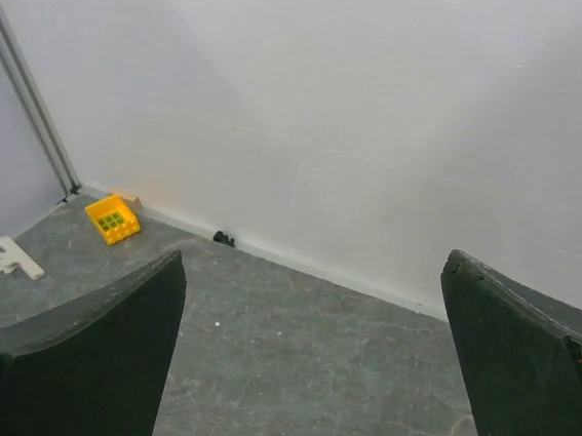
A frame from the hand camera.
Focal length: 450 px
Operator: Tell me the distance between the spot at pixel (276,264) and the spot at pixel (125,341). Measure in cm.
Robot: Looks like 67.7 cm.
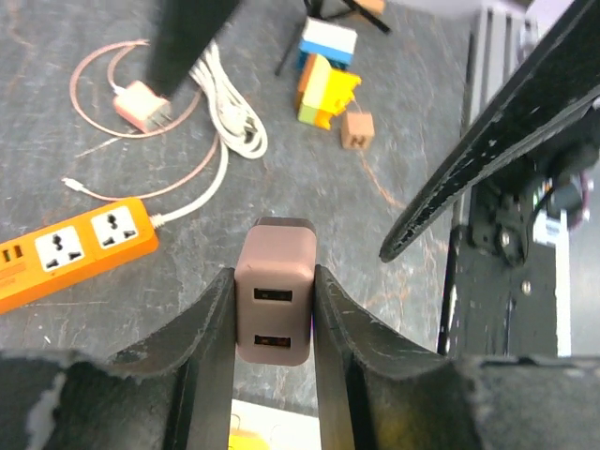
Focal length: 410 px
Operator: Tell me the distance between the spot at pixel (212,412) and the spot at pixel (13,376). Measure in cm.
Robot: Looks like 5.7 cm.
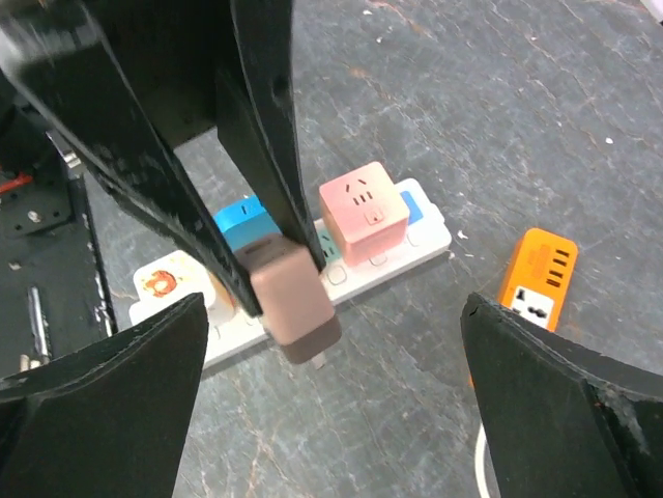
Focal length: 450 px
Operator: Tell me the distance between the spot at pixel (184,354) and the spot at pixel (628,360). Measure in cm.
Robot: Looks like 42.5 cm.
